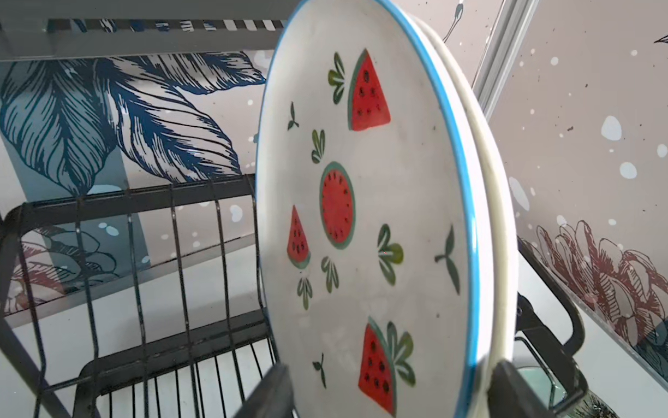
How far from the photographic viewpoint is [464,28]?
55.3 cm

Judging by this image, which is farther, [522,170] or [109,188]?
[522,170]

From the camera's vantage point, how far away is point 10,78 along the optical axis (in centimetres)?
35.0

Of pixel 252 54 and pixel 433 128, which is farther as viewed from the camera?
pixel 252 54

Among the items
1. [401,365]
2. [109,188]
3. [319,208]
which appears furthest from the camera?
[109,188]

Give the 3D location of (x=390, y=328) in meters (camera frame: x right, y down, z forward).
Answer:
(0.022, 0.040, 0.137)

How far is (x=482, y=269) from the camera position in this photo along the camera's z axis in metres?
0.085

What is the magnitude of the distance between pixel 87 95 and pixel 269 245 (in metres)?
0.264

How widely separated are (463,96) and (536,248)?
0.676 meters

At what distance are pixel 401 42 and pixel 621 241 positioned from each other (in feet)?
1.955

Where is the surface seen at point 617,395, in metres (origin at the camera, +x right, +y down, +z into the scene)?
(0.369, 0.226, 0.454)

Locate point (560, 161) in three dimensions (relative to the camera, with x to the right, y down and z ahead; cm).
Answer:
(38.1, -7.4, 56.6)

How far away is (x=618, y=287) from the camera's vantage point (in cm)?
54.4

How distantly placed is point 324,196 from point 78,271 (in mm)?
432

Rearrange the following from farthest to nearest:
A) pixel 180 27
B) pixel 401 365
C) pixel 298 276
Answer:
1. pixel 180 27
2. pixel 298 276
3. pixel 401 365

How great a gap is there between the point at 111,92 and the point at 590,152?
0.630 metres

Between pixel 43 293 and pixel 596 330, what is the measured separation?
72.4 centimetres

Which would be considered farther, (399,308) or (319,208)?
(319,208)

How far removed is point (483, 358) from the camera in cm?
8.9

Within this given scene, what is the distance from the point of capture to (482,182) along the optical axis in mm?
86

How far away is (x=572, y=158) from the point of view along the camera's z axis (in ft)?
1.787

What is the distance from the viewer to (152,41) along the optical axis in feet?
0.770

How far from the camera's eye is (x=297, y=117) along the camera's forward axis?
20.0 cm
